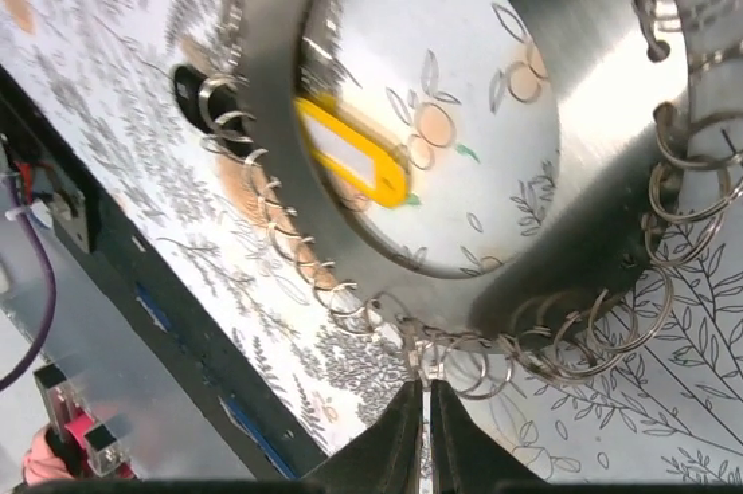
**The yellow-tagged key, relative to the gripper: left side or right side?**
Left for the yellow-tagged key.

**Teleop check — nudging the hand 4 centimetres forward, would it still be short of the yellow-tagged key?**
yes

